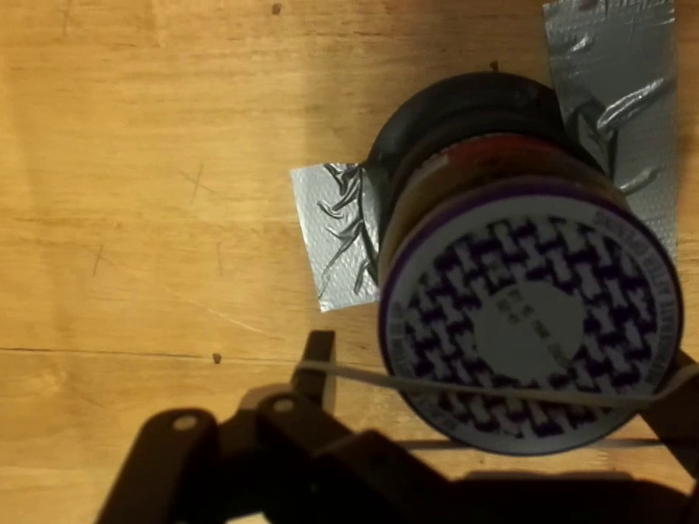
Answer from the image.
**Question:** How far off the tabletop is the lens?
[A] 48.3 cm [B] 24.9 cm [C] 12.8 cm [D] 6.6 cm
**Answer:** B

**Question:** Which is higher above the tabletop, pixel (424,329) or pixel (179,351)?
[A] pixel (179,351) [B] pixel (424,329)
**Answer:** B

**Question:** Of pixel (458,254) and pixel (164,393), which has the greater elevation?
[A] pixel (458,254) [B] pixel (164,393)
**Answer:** A

